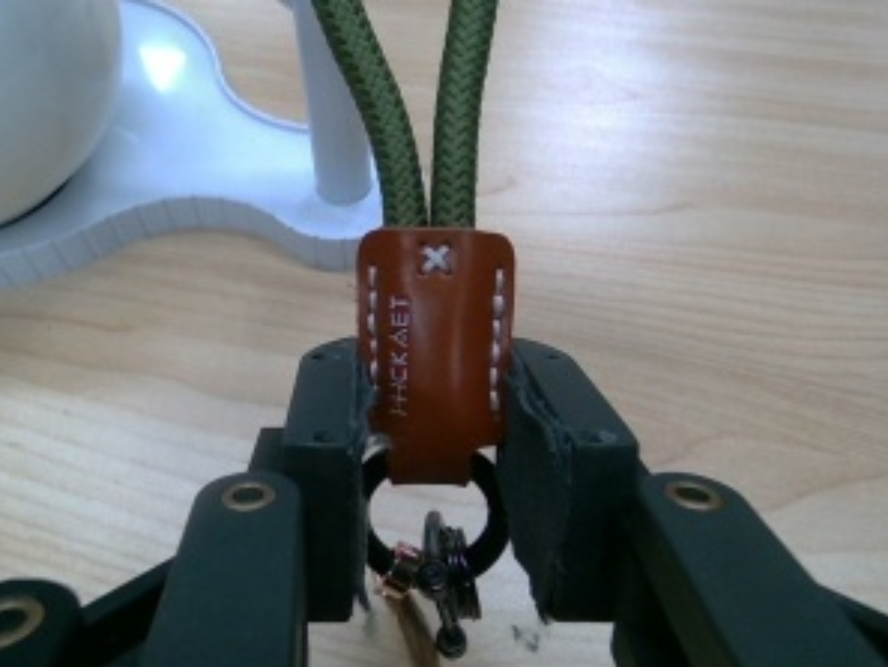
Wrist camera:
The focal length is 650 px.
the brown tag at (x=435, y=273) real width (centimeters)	2.1
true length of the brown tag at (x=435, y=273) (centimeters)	3.7
